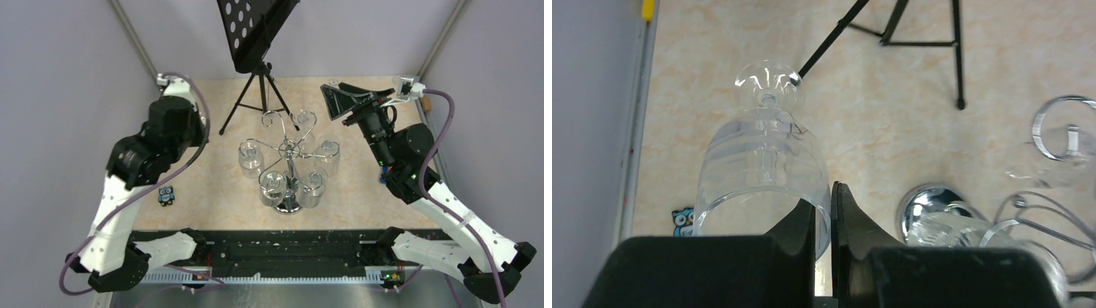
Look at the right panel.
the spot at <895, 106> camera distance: 55.2 cm
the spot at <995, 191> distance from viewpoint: 53.3 cm
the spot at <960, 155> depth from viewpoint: 54.2 cm
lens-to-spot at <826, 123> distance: 53.8 cm
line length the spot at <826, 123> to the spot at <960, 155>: 27.1 cm
